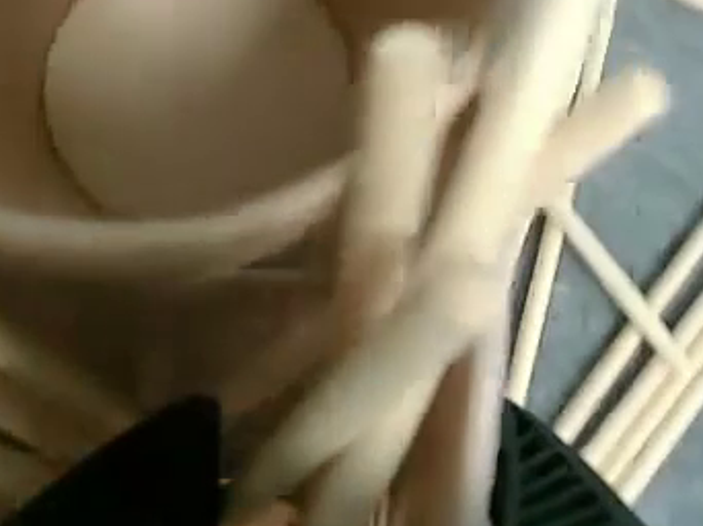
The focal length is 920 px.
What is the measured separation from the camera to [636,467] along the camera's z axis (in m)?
0.235

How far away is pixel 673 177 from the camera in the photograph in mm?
257

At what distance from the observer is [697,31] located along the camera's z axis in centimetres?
26.9

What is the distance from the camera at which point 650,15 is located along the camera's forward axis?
0.269 meters

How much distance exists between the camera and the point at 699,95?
26.4cm

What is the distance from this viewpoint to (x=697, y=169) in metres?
0.258

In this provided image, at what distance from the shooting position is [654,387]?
0.241 m
